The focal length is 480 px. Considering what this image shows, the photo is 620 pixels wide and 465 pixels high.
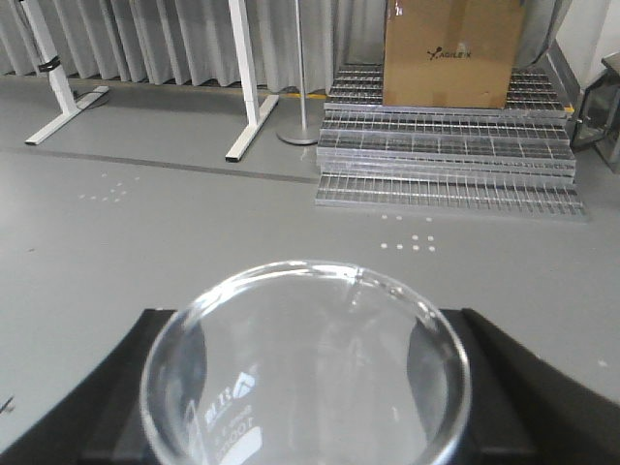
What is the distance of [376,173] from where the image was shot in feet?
6.338

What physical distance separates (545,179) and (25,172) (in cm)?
218.2

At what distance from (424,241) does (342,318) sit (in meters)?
1.573

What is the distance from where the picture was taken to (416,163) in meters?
1.877

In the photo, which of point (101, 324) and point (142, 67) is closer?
point (101, 324)

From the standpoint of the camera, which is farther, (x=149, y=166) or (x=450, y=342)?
(x=149, y=166)

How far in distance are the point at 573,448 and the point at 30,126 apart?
291.3cm

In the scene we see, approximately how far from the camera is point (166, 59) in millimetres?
2733

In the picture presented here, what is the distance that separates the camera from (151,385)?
0.104 meters

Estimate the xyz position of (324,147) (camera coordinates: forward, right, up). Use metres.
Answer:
(1.927, 0.062, 0.277)

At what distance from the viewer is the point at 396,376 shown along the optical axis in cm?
12.9

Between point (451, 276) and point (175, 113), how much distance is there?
5.662 feet

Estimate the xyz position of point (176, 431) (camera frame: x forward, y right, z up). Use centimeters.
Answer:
(10.0, -2.8, -4.5)

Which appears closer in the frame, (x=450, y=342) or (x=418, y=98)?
(x=450, y=342)

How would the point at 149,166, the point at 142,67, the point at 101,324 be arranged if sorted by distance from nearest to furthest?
the point at 101,324 → the point at 149,166 → the point at 142,67

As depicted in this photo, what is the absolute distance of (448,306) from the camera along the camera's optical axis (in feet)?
4.663

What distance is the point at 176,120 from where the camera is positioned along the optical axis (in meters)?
2.497

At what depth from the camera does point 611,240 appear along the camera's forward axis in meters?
1.621

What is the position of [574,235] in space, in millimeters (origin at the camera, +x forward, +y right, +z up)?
(1651, 912, -68)

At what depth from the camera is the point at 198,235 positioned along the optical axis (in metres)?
1.738

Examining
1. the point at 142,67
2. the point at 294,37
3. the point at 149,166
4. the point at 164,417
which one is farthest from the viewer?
the point at 142,67

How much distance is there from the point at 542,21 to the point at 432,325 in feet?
8.220

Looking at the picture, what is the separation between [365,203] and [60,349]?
1.119 metres
